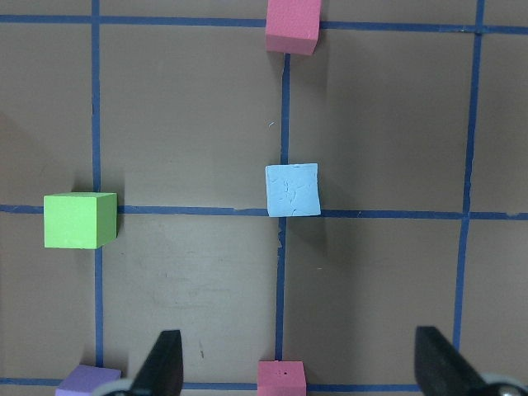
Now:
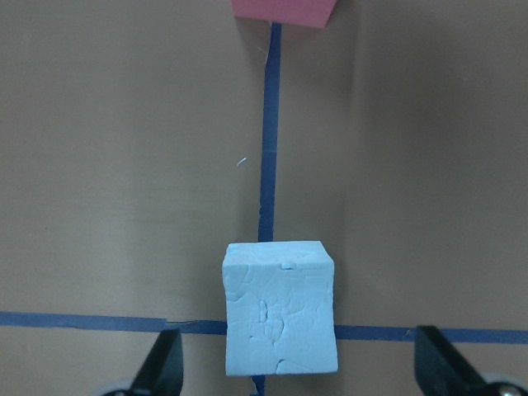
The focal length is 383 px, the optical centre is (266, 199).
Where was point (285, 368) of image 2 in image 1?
[296, 213]
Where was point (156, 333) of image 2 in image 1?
[229, 215]
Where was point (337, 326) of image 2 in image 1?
[322, 206]
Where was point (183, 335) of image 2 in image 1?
[242, 216]
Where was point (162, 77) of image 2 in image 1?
[230, 83]
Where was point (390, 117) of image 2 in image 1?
[346, 99]
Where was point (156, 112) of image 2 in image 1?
[228, 100]
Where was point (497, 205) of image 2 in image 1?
[403, 143]
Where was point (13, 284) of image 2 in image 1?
[154, 191]
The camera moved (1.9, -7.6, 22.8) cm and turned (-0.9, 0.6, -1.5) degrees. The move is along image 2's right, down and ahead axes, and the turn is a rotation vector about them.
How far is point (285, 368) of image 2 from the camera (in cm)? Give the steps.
Match in image 1: (296, 213)
Lens distortion: small
With the camera's turn undone = (296, 213) rotated by (0.9, -0.6, 1.5) degrees = (292, 208)
Parallax in y = 208 - 368 = -160 px
Pixels from centre = 208 - 199 = 9 px
Depth = (focal length * move down - pixels from centre * move ahead) / parallax = (383 * (-7.6) - 9 * 22.8) / (-160) = (-2910.8 - 205.2) / (-160) = -3116 / (-160) = 19.5 cm
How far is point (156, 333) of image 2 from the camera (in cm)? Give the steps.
Match in image 1: (229, 215)
Lens distortion: small
With the camera's turn undone = (229, 215) rotated by (0.9, -0.6, 1.5) degrees = (225, 208)
Parallax in y = 208 - 333 = -125 px
Pixels from centre = 208 - 199 = 9 px
Depth = (focal length * move down - pixels from centre * move ahead) / parallax = (383 * (-7.6) - 9 * 22.8) / (-125) = (-2910.8 - 205.2) / (-125) = -3116 / (-125) = 24.9 cm
